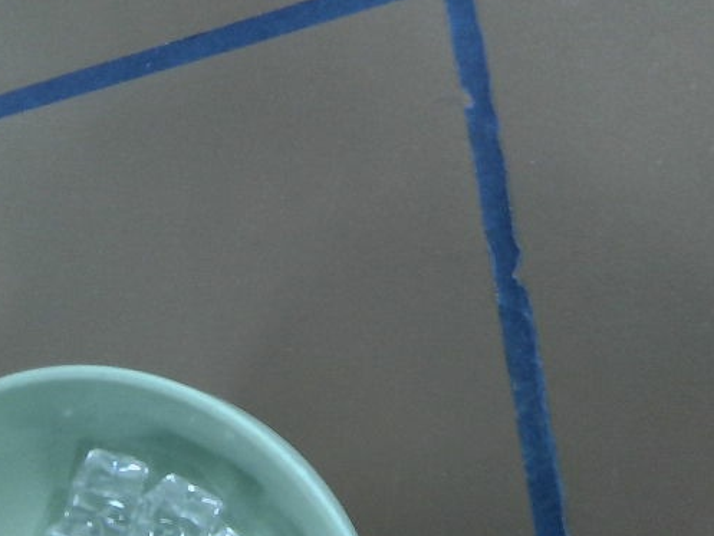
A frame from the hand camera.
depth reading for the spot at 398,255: 22 cm
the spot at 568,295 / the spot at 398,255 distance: 5 cm
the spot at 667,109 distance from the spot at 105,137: 19 cm
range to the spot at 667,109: 21 cm
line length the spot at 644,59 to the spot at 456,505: 15 cm
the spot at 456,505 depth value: 21 cm
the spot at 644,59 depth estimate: 21 cm
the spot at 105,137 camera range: 25 cm
